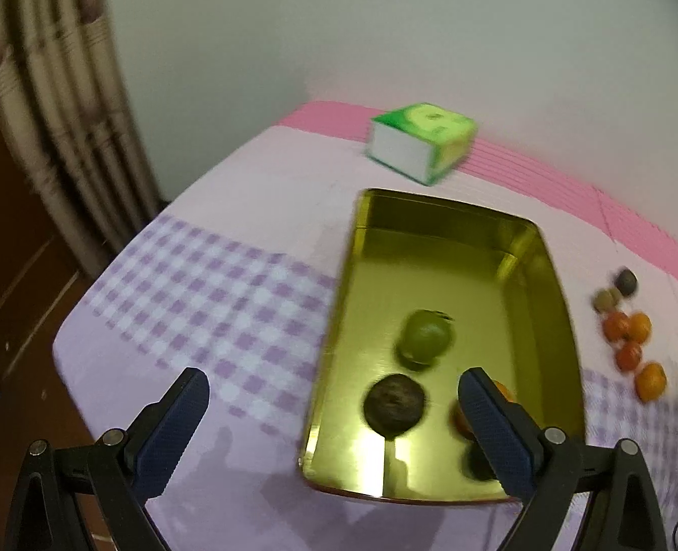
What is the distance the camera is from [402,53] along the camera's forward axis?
1.381 ft

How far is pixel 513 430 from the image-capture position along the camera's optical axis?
6.8 centimetres

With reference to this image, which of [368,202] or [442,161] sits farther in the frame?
[442,161]

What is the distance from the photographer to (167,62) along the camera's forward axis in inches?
22.59

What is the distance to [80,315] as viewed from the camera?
22.7 centimetres

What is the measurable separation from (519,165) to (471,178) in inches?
5.09

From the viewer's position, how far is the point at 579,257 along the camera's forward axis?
0.969 ft

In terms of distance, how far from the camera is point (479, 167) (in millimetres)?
405

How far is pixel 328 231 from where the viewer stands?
0.30m

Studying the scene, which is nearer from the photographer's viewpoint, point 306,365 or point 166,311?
point 306,365

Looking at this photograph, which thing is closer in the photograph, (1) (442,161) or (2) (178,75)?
(1) (442,161)

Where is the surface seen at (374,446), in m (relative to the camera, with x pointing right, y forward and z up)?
(0.023, 0.178, -0.110)

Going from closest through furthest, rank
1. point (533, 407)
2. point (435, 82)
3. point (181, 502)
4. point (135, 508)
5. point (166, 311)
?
1. point (135, 508)
2. point (181, 502)
3. point (533, 407)
4. point (166, 311)
5. point (435, 82)

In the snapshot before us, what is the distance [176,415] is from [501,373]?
0.22m

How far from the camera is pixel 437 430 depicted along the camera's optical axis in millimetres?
184

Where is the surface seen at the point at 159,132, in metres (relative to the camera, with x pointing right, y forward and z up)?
(-0.559, 0.779, 0.450)

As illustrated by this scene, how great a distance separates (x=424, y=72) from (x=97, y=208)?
0.97 meters

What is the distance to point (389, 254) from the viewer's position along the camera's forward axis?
0.919ft

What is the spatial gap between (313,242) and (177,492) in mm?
238

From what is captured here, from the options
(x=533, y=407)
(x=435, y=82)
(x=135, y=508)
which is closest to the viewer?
(x=135, y=508)

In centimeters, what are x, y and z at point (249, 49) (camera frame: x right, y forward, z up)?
(-18.3, 50.1, 47.2)

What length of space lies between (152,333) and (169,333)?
0.02 metres

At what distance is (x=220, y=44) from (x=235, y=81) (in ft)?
0.34
